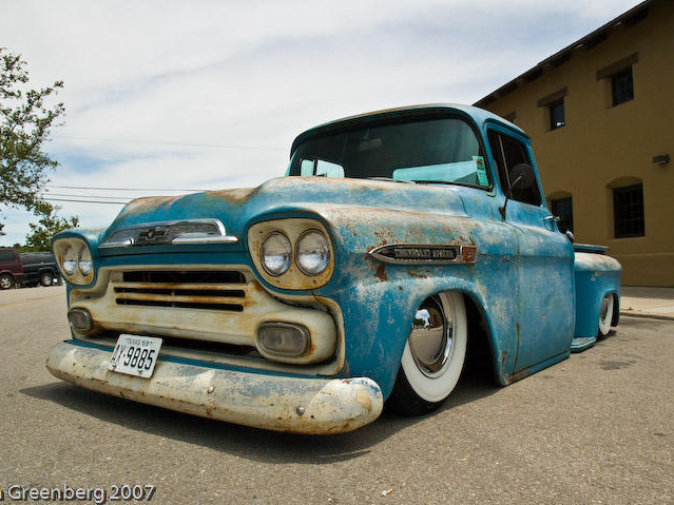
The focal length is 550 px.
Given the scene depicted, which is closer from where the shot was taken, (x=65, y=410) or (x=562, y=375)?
(x=65, y=410)

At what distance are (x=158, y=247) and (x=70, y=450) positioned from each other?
925 mm

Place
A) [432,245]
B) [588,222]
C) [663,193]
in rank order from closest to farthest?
1. [432,245]
2. [663,193]
3. [588,222]

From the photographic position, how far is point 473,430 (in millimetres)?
2439

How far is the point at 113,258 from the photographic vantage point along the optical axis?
2.86 metres

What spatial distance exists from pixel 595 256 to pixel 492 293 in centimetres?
233

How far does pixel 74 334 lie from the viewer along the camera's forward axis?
121 inches

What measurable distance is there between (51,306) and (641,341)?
30.4ft

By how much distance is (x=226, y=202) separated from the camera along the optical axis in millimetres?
2466

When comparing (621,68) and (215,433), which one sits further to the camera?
(621,68)

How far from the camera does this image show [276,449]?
2.20 m

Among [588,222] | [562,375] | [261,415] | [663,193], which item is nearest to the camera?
[261,415]

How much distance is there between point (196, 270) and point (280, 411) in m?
0.79

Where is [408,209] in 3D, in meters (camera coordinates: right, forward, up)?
(0.33, 2.59, 0.20)

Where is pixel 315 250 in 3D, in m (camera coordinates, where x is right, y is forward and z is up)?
(-0.08, 2.13, 0.01)

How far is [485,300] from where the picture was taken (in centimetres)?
280

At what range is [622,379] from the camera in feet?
11.3

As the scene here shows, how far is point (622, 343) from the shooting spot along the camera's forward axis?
194 inches

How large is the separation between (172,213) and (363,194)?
0.92 meters

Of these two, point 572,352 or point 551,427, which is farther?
point 572,352

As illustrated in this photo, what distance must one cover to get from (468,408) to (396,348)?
2.56 feet

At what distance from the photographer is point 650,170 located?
38.5ft

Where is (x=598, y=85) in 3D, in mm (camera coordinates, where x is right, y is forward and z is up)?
(6145, 13061, 3917)
